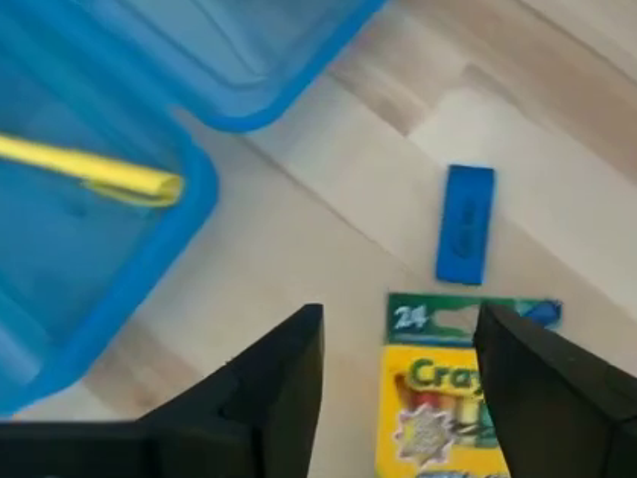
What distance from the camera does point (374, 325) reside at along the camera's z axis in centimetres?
21.1

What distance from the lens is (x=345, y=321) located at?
0.214 metres

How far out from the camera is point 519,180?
0.670ft

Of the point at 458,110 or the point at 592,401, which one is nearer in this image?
the point at 592,401

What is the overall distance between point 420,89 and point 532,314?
109 mm

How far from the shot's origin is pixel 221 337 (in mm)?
224

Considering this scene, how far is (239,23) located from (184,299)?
13.1cm

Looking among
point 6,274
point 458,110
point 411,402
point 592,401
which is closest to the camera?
point 592,401

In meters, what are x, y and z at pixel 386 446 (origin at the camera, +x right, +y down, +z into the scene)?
(0.026, 0.078, 0.183)

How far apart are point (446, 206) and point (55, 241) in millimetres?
185

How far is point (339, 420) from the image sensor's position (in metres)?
0.211

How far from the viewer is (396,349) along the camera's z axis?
0.639ft

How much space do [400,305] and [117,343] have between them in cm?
13.3

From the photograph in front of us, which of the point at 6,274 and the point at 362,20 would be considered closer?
the point at 362,20

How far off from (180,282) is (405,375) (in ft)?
0.362

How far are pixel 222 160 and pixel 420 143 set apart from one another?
0.091 metres

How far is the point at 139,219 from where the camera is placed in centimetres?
23.5

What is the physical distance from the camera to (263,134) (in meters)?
0.228

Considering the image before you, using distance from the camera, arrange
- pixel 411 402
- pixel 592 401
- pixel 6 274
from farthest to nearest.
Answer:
pixel 6 274
pixel 411 402
pixel 592 401

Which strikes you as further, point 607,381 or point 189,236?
point 189,236

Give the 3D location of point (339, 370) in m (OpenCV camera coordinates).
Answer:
(0.010, 0.057, 0.213)

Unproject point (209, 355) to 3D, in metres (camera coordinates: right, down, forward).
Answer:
(-0.049, 0.052, 0.225)

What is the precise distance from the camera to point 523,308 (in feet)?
0.651
